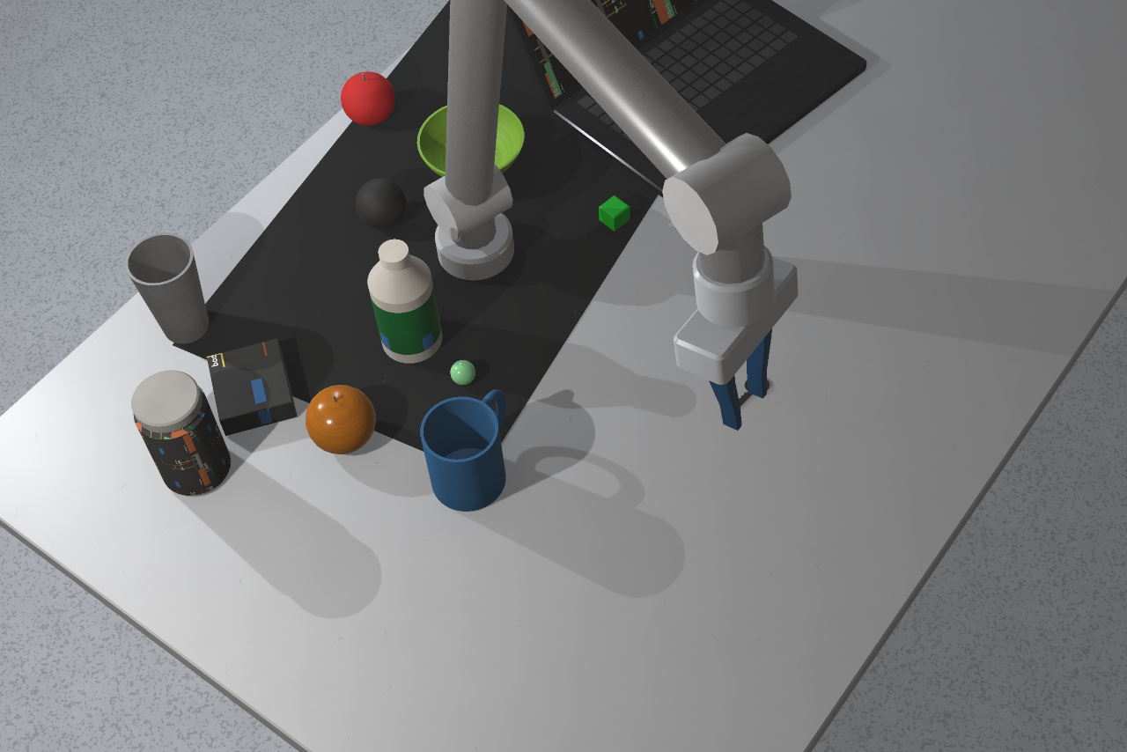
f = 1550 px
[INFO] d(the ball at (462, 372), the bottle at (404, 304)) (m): 0.1
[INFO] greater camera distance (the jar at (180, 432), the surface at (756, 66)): surface at (756, 66)
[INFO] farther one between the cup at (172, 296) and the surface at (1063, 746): surface at (1063, 746)
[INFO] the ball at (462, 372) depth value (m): 1.6
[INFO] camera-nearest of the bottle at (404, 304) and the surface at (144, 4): bottle at (404, 304)
